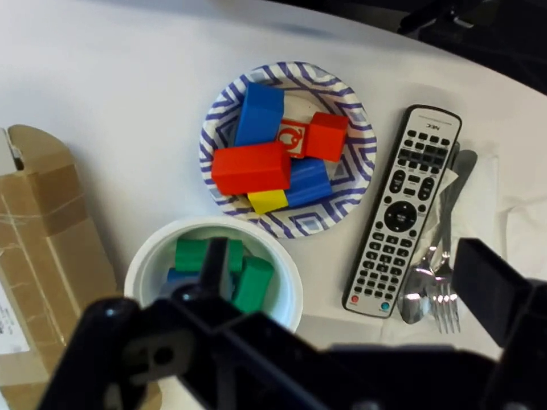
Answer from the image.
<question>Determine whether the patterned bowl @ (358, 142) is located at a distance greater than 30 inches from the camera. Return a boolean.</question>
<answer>false</answer>
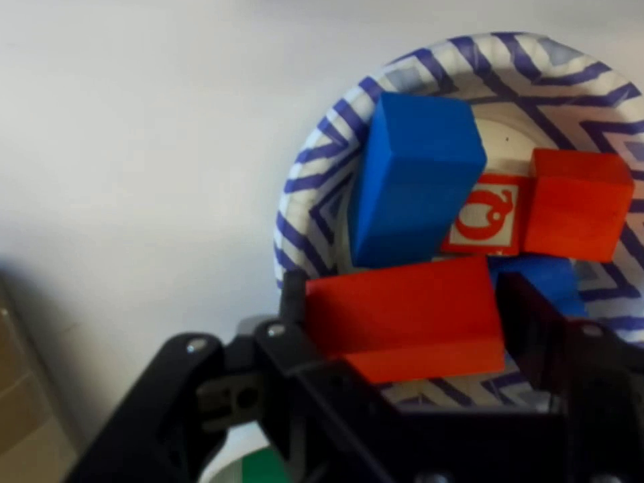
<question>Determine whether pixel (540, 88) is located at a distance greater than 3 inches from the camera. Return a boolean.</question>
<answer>true</answer>
